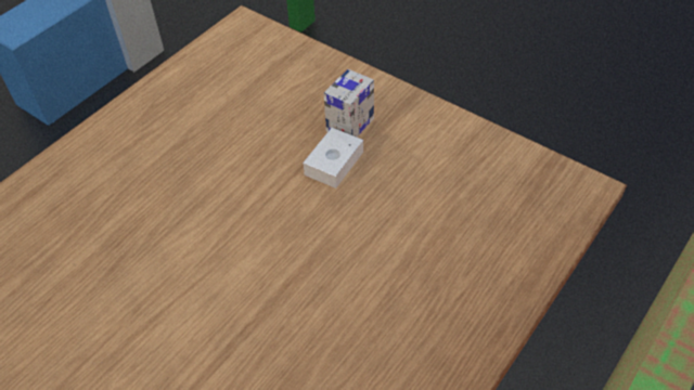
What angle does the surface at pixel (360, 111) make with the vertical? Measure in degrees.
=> approximately 0 degrees
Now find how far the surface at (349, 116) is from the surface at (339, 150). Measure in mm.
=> approximately 55 millimetres
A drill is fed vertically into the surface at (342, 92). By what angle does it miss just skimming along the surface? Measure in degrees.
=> approximately 89 degrees
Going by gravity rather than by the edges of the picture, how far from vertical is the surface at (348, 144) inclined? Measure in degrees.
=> approximately 90 degrees
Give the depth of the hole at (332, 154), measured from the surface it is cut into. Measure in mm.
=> approximately 9 millimetres
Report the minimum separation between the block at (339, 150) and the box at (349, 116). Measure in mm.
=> approximately 8 millimetres
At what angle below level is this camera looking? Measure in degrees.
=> approximately 50 degrees
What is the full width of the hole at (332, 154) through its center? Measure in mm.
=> approximately 24 millimetres
